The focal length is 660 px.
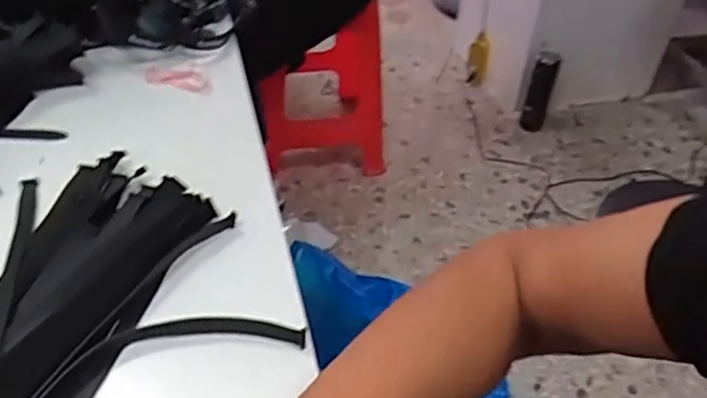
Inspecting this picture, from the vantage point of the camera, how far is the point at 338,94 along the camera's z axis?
6.636 ft

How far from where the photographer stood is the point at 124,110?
2.048ft

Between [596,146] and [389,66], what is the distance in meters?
0.695

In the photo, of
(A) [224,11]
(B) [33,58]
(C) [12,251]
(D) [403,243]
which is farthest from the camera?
(D) [403,243]

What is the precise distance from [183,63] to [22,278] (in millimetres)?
316

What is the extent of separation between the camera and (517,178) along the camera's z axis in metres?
1.728

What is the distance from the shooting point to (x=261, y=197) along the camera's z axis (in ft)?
1.725

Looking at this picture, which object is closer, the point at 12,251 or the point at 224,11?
the point at 12,251

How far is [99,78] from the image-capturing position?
675 millimetres

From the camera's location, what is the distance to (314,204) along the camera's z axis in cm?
165.6

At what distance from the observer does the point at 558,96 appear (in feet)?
6.072

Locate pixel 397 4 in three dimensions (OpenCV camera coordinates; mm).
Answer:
(154, -710, 2452)

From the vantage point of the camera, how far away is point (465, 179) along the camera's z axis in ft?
5.679

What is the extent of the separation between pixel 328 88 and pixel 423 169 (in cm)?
46.2

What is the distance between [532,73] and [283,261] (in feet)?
4.402

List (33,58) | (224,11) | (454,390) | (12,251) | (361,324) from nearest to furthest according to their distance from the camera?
(454,390)
(12,251)
(33,58)
(224,11)
(361,324)

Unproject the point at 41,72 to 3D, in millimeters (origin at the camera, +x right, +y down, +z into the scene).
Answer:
(-312, -128, 628)

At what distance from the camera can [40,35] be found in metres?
0.620

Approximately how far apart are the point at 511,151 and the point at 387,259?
1.698ft

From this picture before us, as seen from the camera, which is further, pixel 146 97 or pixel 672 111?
pixel 672 111

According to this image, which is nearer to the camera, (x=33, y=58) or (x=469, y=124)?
(x=33, y=58)

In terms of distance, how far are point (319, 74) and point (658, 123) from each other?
932 mm

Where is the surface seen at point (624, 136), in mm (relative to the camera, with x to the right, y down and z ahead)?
(706, -165, 1849)
